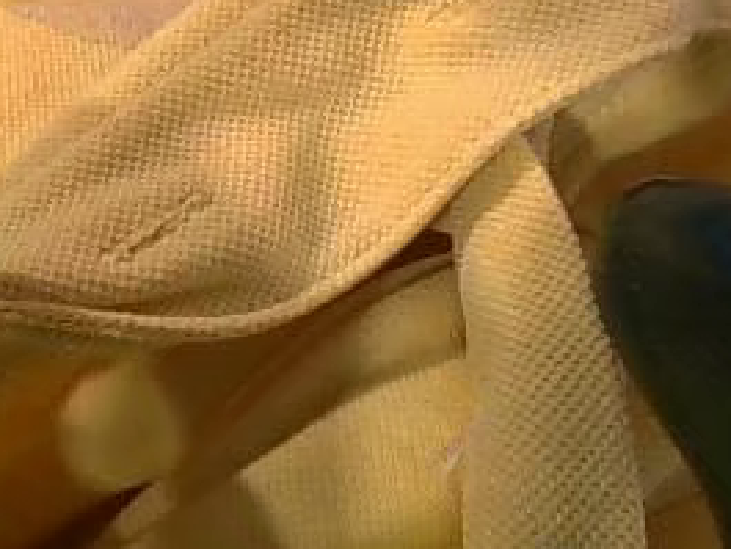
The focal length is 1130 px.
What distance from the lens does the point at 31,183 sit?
113 millimetres

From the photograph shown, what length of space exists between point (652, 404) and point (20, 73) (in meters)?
0.090

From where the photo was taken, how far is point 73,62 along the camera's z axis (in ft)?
0.471

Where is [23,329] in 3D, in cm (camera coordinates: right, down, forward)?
(-3.4, 0.6, 11.0)

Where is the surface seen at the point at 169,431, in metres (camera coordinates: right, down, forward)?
(-0.022, 0.018, 0.126)

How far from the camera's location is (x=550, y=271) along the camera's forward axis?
107 mm

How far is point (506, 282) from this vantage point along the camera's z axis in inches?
4.25

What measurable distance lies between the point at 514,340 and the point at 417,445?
0.019 meters

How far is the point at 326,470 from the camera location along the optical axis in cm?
12.3

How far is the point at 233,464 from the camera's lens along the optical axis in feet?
0.415

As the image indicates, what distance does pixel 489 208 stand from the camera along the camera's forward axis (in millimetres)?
111

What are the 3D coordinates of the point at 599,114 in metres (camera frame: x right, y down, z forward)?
(0.026, -0.018, 0.129)

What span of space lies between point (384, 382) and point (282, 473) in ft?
0.050

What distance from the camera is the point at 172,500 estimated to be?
13.0cm

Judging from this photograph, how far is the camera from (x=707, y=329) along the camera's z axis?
0.090 metres

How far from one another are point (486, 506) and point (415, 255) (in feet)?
0.089

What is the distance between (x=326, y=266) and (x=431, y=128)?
1.8cm

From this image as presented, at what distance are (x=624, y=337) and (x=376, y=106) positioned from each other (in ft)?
0.114
